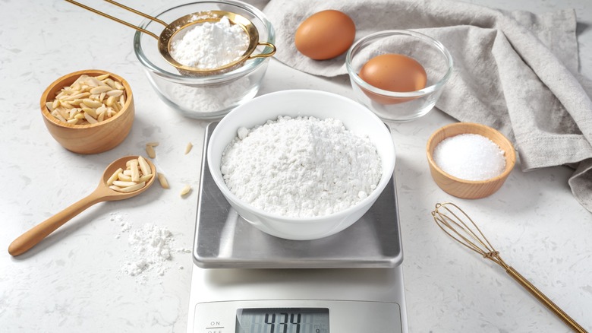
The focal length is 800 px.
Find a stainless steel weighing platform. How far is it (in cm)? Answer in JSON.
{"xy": [282, 253], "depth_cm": 59.2}
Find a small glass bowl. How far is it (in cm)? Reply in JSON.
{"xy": [412, 50], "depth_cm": 76.8}
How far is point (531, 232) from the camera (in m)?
0.65
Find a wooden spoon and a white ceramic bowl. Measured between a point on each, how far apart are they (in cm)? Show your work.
Wooden spoon: pixel (78, 207), depth: about 64.1 cm
White ceramic bowl: pixel (294, 109), depth: about 65.2 cm
Gap across the image: about 19.0 cm
Depth gap = 65.2 - 64.1 = 1.1 cm
Straight-line distance = sqrt(gap across the image^2 + depth gap^2) = sqrt(19.0^2 + 1.1^2) = 19.0 cm
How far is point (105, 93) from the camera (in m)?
0.69
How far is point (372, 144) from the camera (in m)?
0.63
